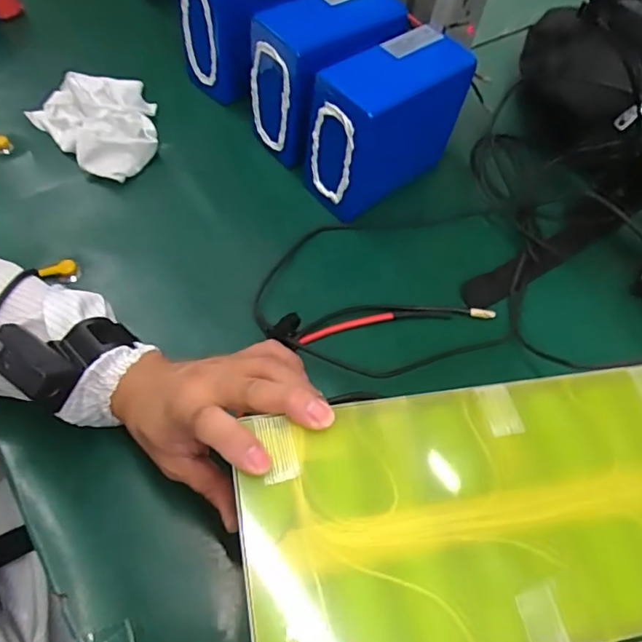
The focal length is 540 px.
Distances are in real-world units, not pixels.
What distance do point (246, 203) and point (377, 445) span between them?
410mm

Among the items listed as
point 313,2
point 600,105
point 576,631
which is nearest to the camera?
point 576,631

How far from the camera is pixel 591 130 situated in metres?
0.641

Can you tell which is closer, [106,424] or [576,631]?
[576,631]

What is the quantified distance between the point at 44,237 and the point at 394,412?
0.410m

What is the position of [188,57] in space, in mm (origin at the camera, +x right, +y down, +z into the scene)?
(-158, -314, 646)

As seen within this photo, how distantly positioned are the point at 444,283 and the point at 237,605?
357mm

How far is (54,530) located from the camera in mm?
380

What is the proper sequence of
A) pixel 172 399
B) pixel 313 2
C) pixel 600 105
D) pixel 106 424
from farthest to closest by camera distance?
1. pixel 600 105
2. pixel 313 2
3. pixel 106 424
4. pixel 172 399

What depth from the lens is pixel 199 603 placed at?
0.373 meters

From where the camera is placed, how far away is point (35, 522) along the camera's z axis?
0.380m

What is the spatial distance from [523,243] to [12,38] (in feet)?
2.266

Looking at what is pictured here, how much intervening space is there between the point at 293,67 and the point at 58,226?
281 millimetres

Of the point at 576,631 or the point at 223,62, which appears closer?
the point at 576,631

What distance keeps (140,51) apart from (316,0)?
1.528 ft

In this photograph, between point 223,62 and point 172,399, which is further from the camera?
point 223,62

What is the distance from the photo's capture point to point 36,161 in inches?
22.91

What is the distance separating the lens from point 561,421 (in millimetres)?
321

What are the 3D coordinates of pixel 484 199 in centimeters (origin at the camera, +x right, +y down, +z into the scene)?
(17.7, -13.2, 59.0)

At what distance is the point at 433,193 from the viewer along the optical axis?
2.025 feet

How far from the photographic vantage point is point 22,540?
514 mm

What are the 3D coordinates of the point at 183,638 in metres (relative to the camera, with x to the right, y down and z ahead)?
(-0.093, 0.214, 0.362)

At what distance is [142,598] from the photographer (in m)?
0.371
